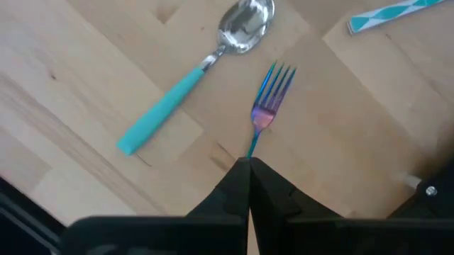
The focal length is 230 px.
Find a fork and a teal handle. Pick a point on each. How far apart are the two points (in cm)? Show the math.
Fork: pixel (267, 103), depth ≈ 22.8 cm
Teal handle: pixel (147, 125), depth ≈ 22.0 cm
Gap across the image ≈ 11.9 cm
Depth gap = 22.8 − 22.0 = 0.8 cm
Total distance = √(gap across the image² + depth gap²) = √(11.9² + 0.8²) = 11.9 cm
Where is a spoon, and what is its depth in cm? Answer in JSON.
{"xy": [245, 22], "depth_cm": 21.6}
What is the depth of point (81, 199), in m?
0.26
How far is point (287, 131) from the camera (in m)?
0.24
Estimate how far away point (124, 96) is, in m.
0.24
